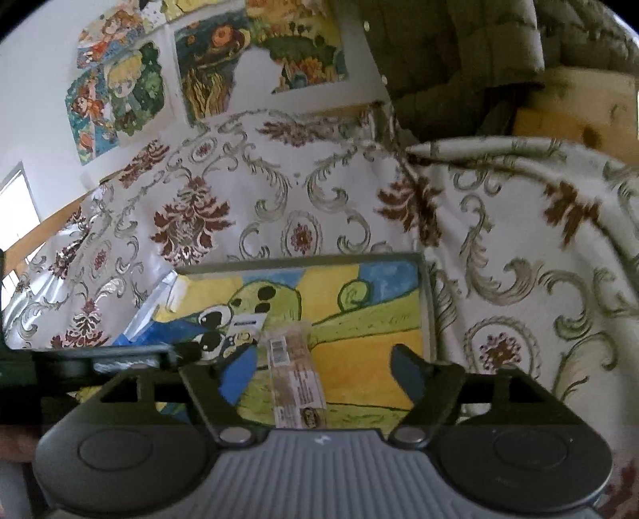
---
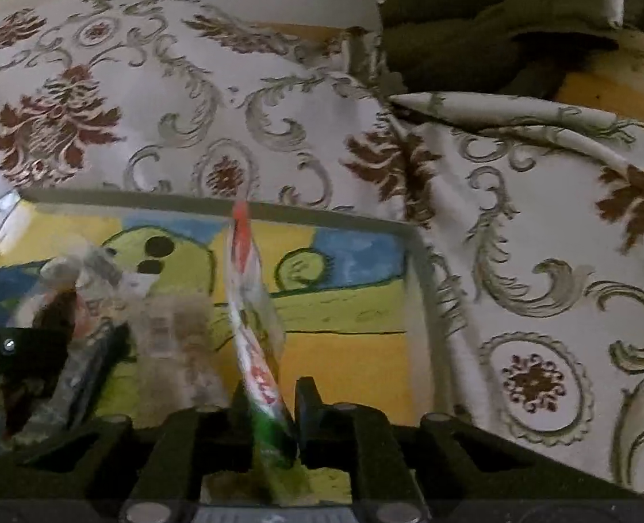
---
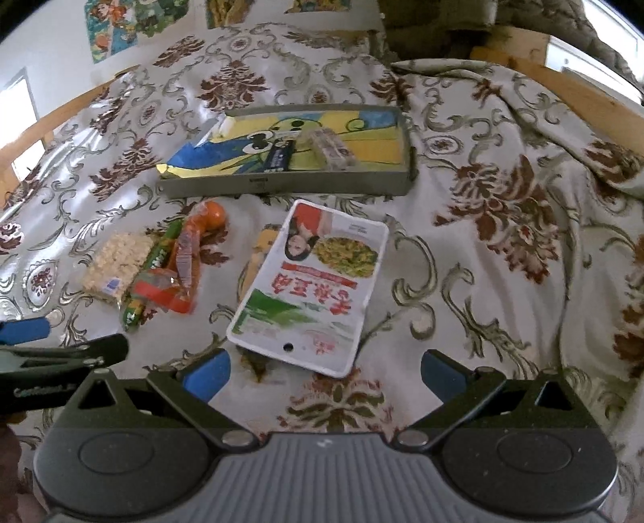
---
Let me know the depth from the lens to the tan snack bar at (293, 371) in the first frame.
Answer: 225 mm from the camera.
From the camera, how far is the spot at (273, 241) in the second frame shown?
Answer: The camera is 310 mm from the spot at (273, 241) in the second frame shown.
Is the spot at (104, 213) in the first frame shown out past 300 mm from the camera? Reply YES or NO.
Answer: YES
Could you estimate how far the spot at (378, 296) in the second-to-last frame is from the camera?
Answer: Estimated at 279 mm.
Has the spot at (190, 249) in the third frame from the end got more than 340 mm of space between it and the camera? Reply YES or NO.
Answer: YES
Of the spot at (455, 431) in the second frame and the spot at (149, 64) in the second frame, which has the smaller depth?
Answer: It looks like the spot at (455, 431) in the second frame is nearer.
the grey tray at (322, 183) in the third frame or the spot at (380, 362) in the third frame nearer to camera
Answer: The spot at (380, 362) in the third frame is closer.
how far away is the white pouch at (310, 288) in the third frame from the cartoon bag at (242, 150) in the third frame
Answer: About 336 mm.
